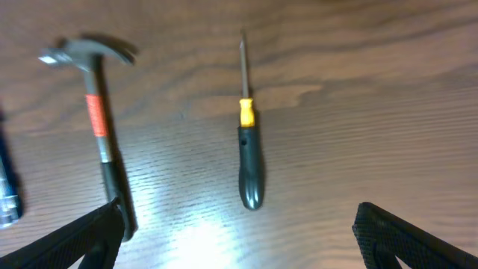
Which sits closer to the frame's right border: the hammer at x=80, y=52 or the screwdriver at x=251, y=169?
=> the screwdriver
To move the view from the screwdriver at x=251, y=169 over to the hammer at x=80, y=52, should the camera pan left or right?
=> left
If you read the image row by row starting at the top edge, which of the hammer at x=80, y=52 or the screwdriver at x=251, y=169 comes up first?
=> the hammer
